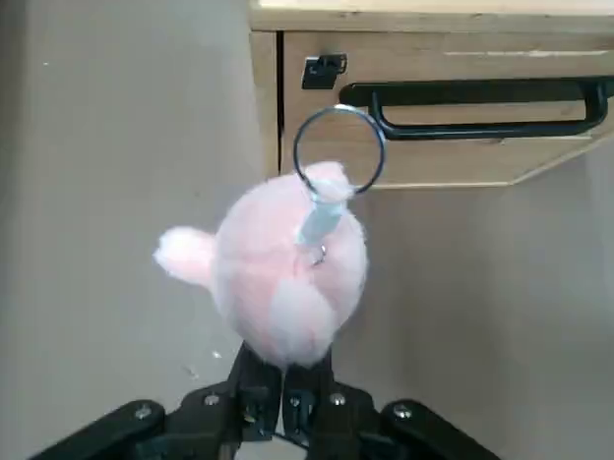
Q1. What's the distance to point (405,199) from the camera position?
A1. 510 mm.

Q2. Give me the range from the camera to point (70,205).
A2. 482 mm.

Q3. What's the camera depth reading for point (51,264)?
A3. 468 mm.

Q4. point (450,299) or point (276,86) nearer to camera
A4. Point (276,86).

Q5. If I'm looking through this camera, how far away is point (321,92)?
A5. 259 mm.

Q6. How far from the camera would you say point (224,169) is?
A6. 502 mm.

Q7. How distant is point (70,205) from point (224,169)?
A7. 199 mm.

